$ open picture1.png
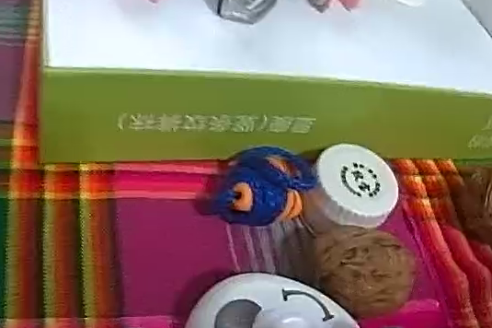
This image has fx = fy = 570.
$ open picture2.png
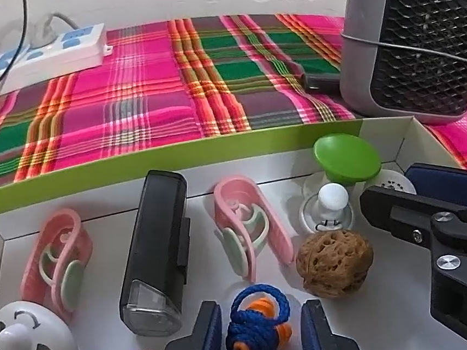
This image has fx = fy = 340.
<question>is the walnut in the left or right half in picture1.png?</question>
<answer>right</answer>
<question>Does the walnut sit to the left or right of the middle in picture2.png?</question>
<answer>right</answer>
